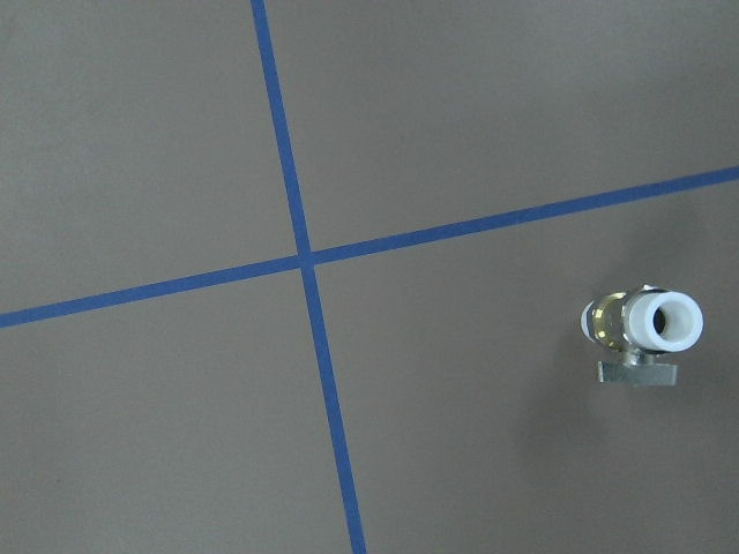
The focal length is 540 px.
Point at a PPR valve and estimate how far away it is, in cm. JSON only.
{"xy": [642, 323], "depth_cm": 30.5}
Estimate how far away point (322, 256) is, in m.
0.400
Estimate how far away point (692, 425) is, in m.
0.389
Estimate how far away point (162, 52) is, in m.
0.412
